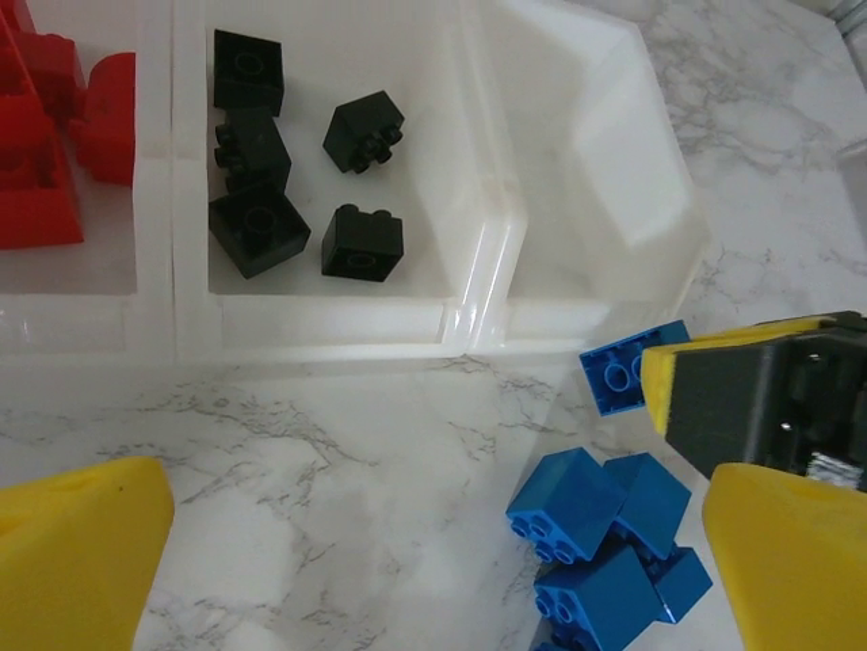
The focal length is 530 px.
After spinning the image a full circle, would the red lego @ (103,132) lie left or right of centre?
left
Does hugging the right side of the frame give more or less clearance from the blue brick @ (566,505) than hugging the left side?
less
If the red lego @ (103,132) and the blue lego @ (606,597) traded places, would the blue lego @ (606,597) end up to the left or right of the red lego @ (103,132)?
left
